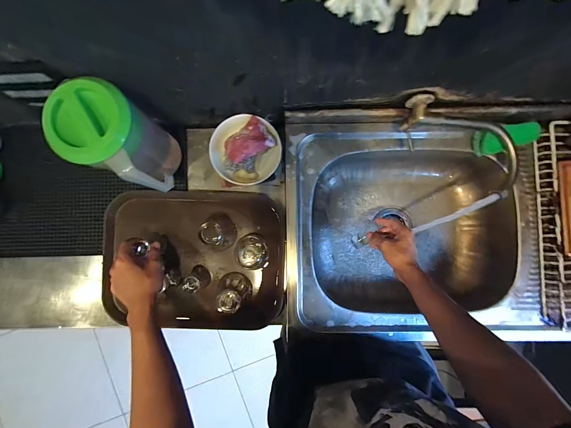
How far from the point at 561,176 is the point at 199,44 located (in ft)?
2.553

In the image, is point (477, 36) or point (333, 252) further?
point (333, 252)

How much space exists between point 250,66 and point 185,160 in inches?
12.09

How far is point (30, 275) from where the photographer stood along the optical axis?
24.23 inches

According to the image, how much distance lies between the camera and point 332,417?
327mm

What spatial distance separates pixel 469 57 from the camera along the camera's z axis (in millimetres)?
381

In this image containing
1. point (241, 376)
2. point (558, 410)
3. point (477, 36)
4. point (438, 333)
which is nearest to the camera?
point (558, 410)

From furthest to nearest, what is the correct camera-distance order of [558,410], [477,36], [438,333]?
[438,333] > [477,36] > [558,410]

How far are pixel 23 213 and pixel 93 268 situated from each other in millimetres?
240

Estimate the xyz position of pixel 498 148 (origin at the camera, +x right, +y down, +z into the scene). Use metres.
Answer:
(0.444, -0.137, 0.544)

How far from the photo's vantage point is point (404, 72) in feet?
1.351

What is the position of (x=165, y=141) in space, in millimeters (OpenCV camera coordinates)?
(-259, -156, 562)

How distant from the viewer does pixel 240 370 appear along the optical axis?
136.7 centimetres

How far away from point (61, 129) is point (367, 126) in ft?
1.803

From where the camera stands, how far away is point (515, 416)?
29.5cm

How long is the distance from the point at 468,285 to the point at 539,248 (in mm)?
176

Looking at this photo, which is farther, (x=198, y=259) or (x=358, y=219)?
(x=358, y=219)

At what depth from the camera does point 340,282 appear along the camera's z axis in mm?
713

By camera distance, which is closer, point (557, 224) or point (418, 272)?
point (418, 272)

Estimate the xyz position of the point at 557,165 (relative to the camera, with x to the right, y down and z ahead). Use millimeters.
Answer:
(577, -103, 553)

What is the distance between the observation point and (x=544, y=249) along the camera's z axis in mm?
575

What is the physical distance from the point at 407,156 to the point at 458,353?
48.7cm

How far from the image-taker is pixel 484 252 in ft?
2.152
